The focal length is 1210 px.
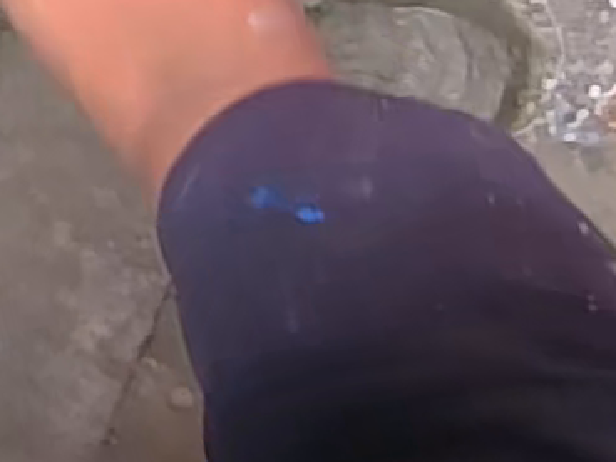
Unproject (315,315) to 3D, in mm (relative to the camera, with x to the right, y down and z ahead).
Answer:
(2, 21, 300)

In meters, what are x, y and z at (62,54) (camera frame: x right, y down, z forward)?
(-0.082, -0.059, 0.399)

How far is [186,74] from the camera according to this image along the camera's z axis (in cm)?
38.9

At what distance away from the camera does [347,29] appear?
145.0 cm

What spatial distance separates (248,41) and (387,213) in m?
0.10

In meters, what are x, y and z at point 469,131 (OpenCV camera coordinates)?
(0.050, -0.031, 0.377)

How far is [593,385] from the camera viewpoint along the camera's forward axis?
249mm

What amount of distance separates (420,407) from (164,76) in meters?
0.17

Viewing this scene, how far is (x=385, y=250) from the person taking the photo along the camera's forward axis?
0.30 metres

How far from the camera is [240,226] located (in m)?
0.33

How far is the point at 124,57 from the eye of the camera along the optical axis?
39.3 cm

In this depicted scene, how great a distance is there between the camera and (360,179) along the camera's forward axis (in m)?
0.33

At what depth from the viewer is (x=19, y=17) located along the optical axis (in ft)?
1.31

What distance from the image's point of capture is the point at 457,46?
140.5 cm
